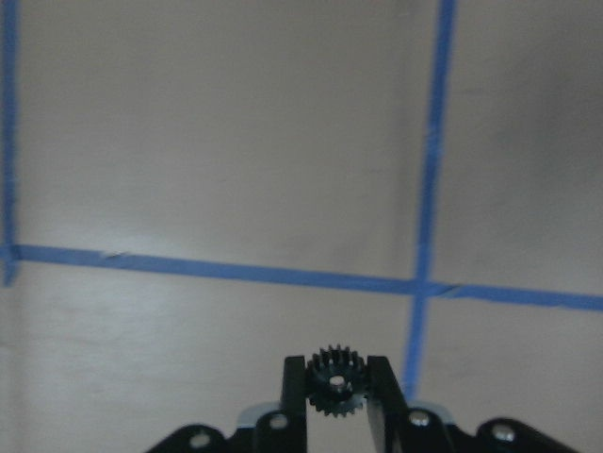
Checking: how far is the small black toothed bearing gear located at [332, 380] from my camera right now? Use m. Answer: It's 0.141 metres away.
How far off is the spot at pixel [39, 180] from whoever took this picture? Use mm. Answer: Roughly 254 millimetres from the viewpoint.
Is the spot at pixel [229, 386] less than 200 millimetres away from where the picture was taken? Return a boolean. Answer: false
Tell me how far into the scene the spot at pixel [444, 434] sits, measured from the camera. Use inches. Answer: About 4.1 inches.
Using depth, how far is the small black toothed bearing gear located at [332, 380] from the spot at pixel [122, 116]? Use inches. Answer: 7.6 inches or so.
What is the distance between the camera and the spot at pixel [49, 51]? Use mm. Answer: 245 millimetres or so.
